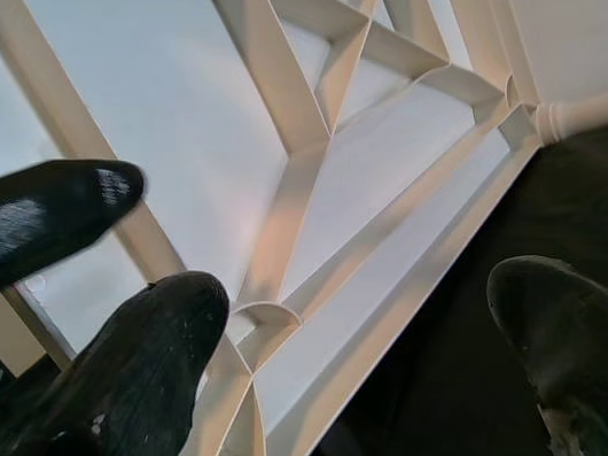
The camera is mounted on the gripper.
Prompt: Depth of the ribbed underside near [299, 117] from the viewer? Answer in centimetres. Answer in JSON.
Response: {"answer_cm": 26.5}

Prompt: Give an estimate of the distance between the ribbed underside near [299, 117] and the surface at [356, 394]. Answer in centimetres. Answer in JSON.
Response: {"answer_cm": 16.2}

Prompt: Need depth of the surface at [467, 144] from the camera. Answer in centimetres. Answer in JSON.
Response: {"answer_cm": 41.3}

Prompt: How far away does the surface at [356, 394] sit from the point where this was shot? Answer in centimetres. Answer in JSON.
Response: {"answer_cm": 26.3}

